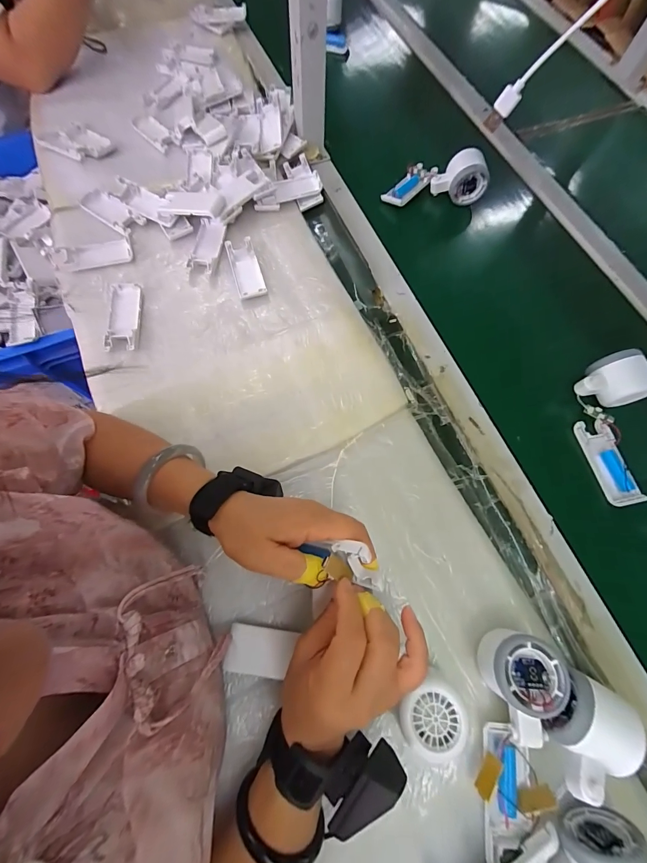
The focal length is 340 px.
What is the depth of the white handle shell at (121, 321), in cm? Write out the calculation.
Opposite edges: (119, 283), (110, 350)
True size ≈ 8.8 cm
Apparent size = √((119 − 110)² + (350 − 283)²) = 68 px
Distance = focal length × true size / apparent size = 340 × 8.8 / 68 = 44.0 cm
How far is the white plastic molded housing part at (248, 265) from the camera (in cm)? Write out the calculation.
Opposite edges: (228, 240), (247, 300)
True size ≈ 9.0 cm
Apparent size = √((247 − 228)² + (300 − 240)²) = 63 px
Distance = focal length × true size / apparent size = 340 × 9.0 / 63 = 48.6 cm
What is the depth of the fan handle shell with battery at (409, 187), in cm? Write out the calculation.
Opposite edges: (395, 206), (435, 166)
True size ≈ 9.3 cm
Apparent size = √((435 − 395)² + (206 − 166)²) = 57 px
Distance = focal length × true size / apparent size = 340 × 9.3 / 57 = 55.5 cm
